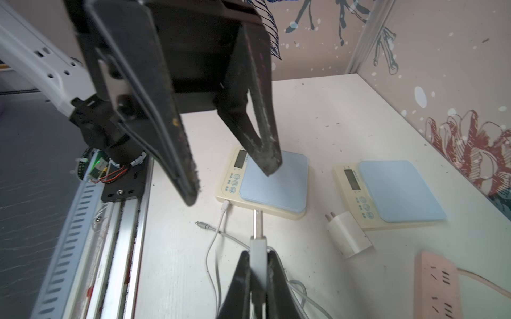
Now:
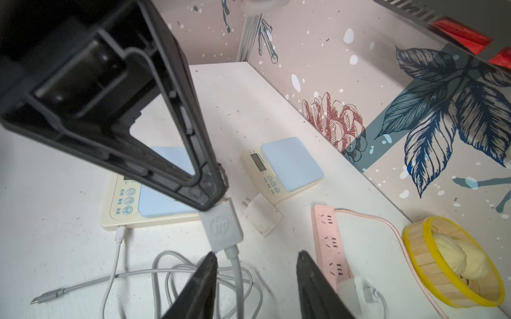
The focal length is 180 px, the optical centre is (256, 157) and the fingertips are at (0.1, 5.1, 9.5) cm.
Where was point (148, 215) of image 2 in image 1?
[245, 198]
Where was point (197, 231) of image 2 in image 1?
[278, 226]
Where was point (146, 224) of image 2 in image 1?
[242, 205]
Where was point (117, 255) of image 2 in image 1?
[221, 219]
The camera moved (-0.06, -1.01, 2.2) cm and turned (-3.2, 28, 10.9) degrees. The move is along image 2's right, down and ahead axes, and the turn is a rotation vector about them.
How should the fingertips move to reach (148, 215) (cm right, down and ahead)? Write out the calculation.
Same point in image 1: (245, 198)
Lens distortion: small
Without the rotation = (245, 198) rotated by (3.2, -28, -10.9) degrees = (156, 204)
Shift in y = 204 - 215 = -11 px
Pixels from centre = 204 - 157 = 47 px
Depth = (focal length * move down - pixels from centre * move ahead) / shift = (180 * (-1.01) - 47 * 2.2) / (-11) = (-181.8 - 103.4) / (-11) = -285.2 / (-11) = 25.9 cm
Right of the camera ≈ -15.6 cm
Down from the camera ≈ 7.8 cm
From the fingertips = (right, down, depth) - fingertips = (-15.6, 7.8, 25.9) - (0.1, 5.1, 9.5) = (-15.7, 2.7, 16.4) cm
Would the fingertips close on that exact spot? no
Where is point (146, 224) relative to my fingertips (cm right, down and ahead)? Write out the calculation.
Same point in image 1: (242, 205)
Lens distortion: small, but non-square pixels can throw off triangulation
Depth by eye ≈ 27.6 cm
Right of the camera ≈ -17.0 cm
Down from the camera ≈ 9.6 cm
From the fingertips = (right, down, depth) - fingertips = (-17.0, 9.6, 27.6) - (0.1, 5.1, 9.5) = (-17.1, 4.5, 18.1) cm
Would the fingertips close on that exact spot? no
